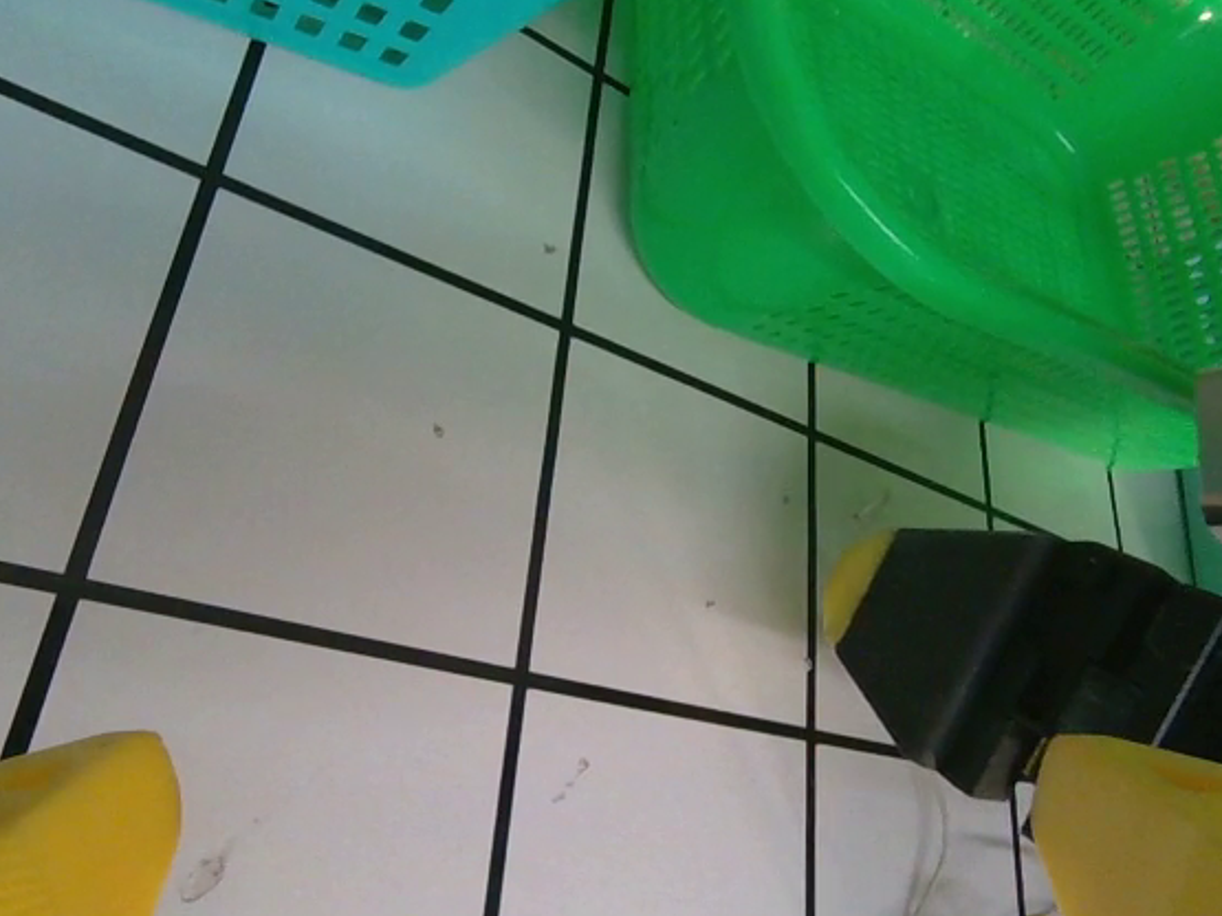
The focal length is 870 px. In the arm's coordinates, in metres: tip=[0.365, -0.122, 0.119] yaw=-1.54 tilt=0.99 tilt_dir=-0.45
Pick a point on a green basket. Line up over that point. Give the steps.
Green basket: pixel (947, 170)
Going straight down, the gripper lands at: (294, 788)
Gap right in the image ≈ 0.257 m
Gap up in the image ≈ 0.265 m
Image right, in the arm's axes = (cos(yaw), sin(yaw)) = (cos(-1.54), sin(-1.54)) = (0.031, -1.000)
Image up, in the arm's axes = (-sin(yaw), cos(yaw)) = (1.000, 0.031)
Move = gap right * image right + gap up * image up = 0.257 * (0.031, -1.000) + 0.265 * (1.000, 0.031) = (0.273, -0.249) m
Goal = tip + move = (0.365, -0.122) + (0.273, -0.249) = (0.638, -0.371) m
Distance to move = sqrt(0.273^2 + (-0.249)^2) = 0.369 m
Lined up already (within 0.02 m)? 0.369 >= 0.02, so no
